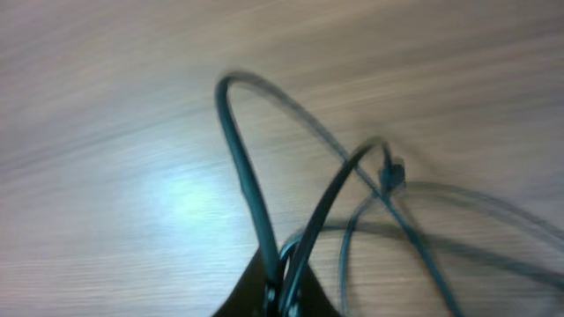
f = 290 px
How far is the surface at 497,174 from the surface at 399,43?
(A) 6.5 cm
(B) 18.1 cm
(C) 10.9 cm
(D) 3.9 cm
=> C
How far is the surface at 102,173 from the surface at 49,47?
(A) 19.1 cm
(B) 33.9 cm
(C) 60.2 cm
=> A
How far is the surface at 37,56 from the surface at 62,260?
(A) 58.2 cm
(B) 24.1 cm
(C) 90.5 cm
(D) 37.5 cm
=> B
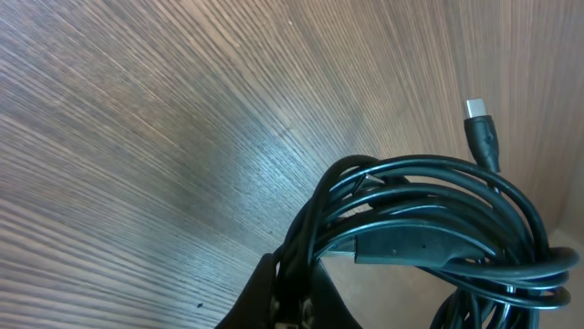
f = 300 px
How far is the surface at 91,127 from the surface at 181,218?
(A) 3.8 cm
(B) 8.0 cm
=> B
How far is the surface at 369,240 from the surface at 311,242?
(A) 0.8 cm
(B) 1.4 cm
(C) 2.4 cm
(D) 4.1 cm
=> C
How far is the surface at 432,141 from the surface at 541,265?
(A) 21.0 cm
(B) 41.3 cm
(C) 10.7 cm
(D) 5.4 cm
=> A
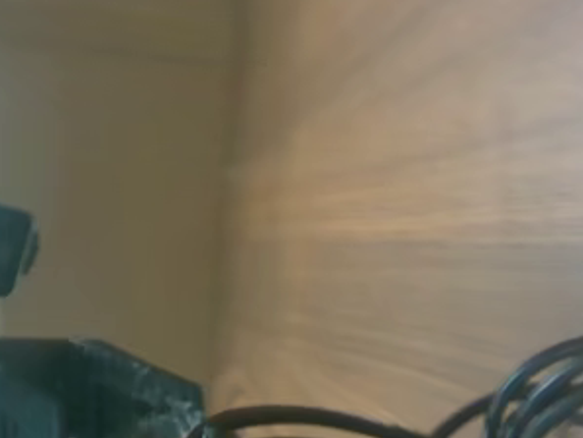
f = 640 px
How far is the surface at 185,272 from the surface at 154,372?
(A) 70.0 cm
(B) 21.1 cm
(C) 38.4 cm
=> A
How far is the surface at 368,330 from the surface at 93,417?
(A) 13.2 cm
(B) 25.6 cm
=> B
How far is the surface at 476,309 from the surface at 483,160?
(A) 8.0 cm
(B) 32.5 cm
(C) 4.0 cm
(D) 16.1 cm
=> A
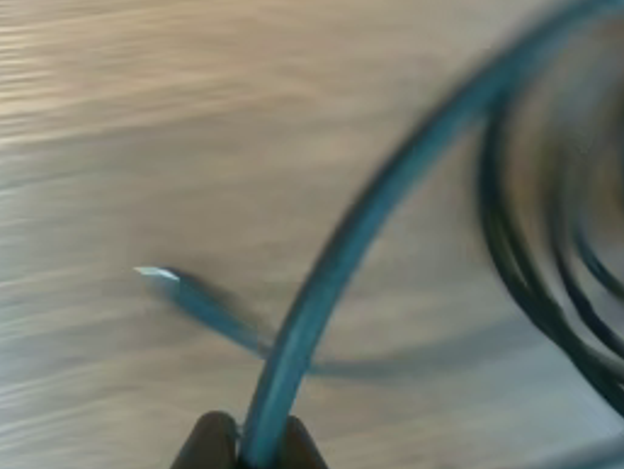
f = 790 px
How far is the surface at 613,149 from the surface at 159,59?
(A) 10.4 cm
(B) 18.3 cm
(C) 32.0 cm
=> B
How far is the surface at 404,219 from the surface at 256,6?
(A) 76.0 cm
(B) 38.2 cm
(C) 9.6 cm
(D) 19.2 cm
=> C
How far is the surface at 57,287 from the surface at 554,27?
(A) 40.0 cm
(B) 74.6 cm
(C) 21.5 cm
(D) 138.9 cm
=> C
